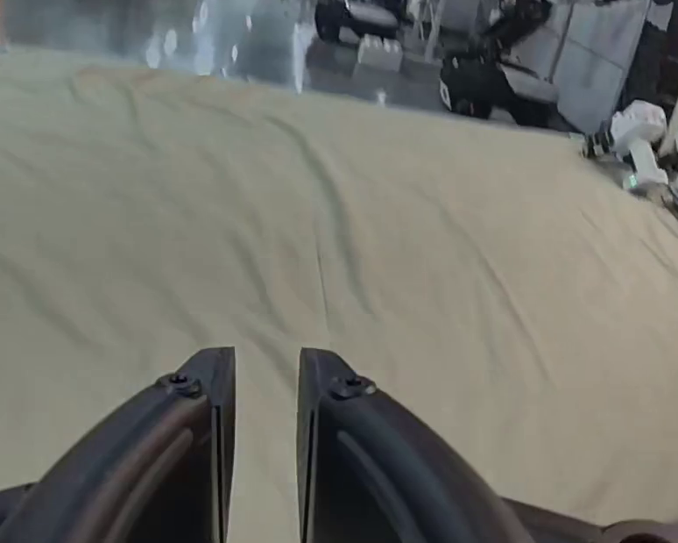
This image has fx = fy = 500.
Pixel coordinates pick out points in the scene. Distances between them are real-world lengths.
[request] How far would I have to move to get from the spot at x=236, y=70 to the spot at x=620, y=347 in a straight line?
[reply] Estimated: 2.69 meters.
[request] i need the depth for the spot at x=659, y=355
[reply] Depth: 0.50 meters.
[request] Checking: how far is the spot at x=236, y=70 from my camera right now?
[reply] 2.70 meters, roughly.
[request] Does the camera see the spot at x=201, y=325 at a greater distance than the spot at x=241, y=431?
[reply] Yes
[request] Would you say the spot at x=416, y=11 is behind the spot at x=13, y=53, depth-wise, from the camera's view?
[reply] Yes
[request] What's the depth to the spot at x=620, y=347?
[reply] Looks like 0.50 meters.
[request] Using depth, how far is the spot at x=416, y=11 from the spot at x=13, y=53?
[reply] It comes to 4.14 meters.
